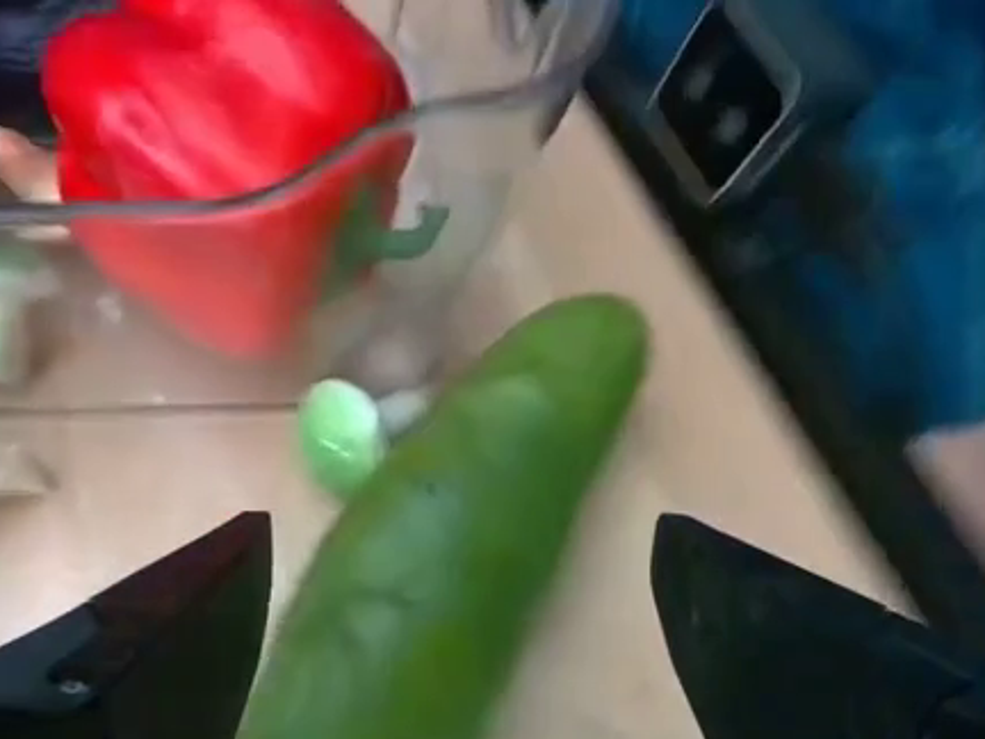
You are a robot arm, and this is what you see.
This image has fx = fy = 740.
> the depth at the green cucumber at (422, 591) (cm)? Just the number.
14
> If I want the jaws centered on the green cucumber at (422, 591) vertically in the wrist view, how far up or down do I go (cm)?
down 2
